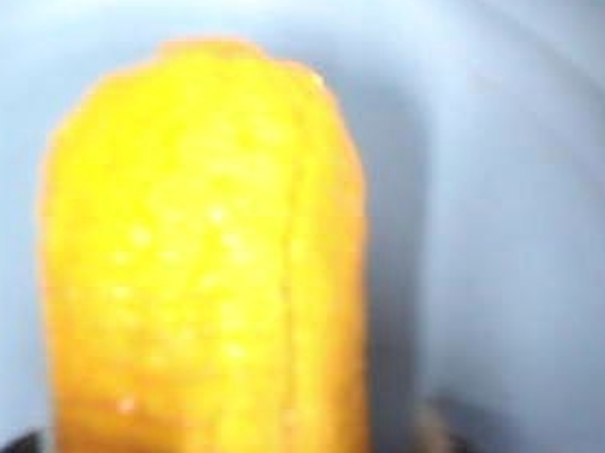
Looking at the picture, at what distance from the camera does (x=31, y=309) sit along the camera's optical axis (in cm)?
15.0

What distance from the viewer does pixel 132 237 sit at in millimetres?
112

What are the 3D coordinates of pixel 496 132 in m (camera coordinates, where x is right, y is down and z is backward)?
(0.028, -0.014, -0.148)

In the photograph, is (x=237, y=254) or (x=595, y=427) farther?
(x=595, y=427)

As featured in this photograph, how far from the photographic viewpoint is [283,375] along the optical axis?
0.352ft

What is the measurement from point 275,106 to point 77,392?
1.59 inches

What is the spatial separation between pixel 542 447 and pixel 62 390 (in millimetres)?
65

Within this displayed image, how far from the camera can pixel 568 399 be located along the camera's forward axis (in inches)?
5.39

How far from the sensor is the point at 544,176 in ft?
0.475

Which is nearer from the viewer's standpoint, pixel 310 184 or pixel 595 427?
pixel 310 184

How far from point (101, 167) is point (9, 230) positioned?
0.146ft

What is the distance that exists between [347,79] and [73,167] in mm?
51

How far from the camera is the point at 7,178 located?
6.17 inches

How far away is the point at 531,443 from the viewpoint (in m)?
0.136

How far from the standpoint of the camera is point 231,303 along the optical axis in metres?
0.108

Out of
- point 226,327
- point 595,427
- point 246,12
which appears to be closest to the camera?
point 226,327

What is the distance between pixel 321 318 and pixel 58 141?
0.139ft

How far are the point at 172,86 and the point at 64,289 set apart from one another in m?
0.028

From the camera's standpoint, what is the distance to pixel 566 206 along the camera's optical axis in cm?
14.4

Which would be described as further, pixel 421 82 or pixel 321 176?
pixel 421 82

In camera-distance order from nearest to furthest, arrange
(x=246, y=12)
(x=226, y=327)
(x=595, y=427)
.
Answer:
(x=226, y=327), (x=595, y=427), (x=246, y=12)

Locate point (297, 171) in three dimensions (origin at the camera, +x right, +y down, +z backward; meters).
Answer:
(-0.001, -0.006, -0.114)

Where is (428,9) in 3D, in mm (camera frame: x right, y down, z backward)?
(19, -32, -151)
